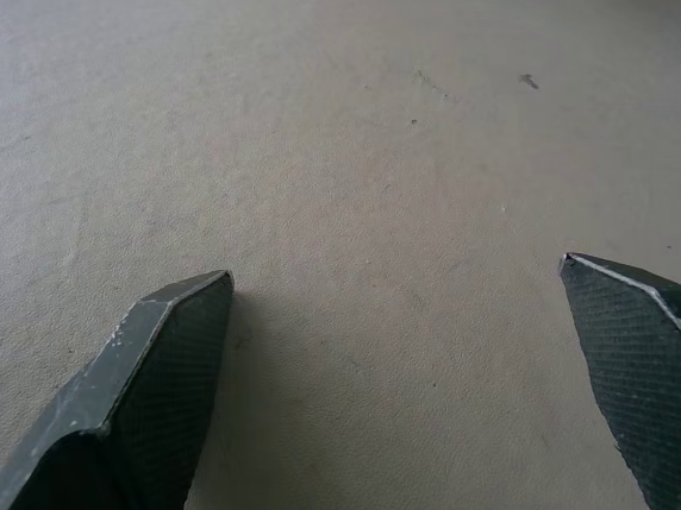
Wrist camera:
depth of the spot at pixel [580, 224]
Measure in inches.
5.0 inches
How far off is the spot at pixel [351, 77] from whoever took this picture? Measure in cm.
15.8 centimetres
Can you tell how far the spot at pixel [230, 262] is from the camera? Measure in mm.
109 millimetres
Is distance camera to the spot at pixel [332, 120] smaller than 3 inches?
no
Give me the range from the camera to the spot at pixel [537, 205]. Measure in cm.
12.9 centimetres
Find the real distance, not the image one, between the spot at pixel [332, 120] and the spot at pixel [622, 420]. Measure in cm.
10.8 centimetres
